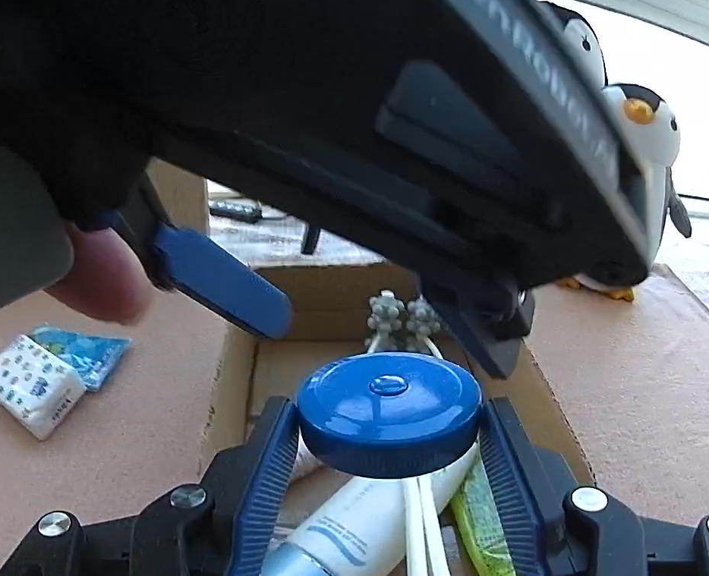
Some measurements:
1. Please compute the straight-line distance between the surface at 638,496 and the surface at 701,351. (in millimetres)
about 198 millimetres
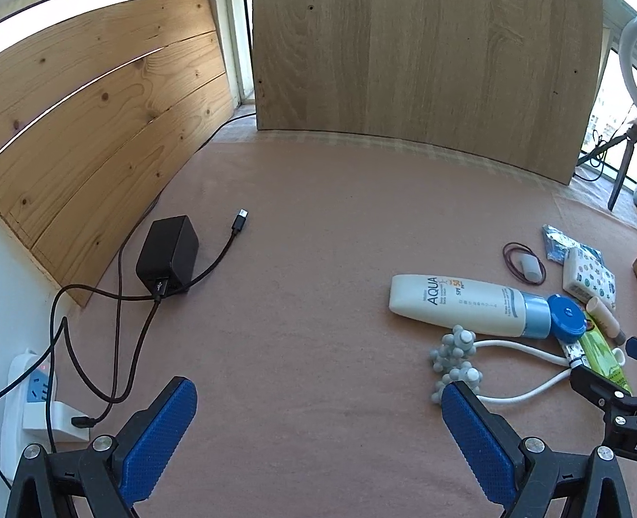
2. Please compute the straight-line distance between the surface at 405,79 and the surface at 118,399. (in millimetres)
about 507 millimetres
